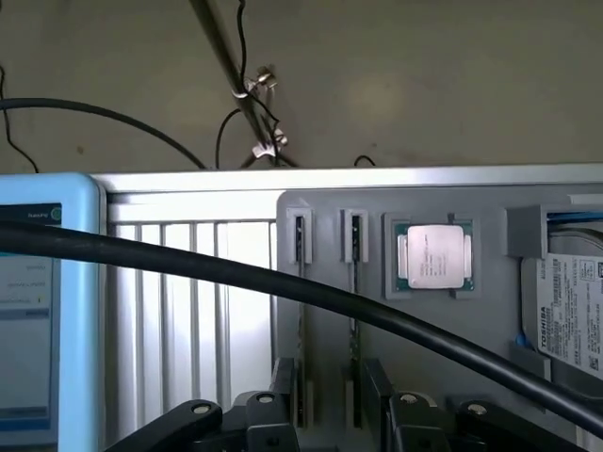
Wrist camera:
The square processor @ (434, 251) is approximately 4.9 centimeters in width.
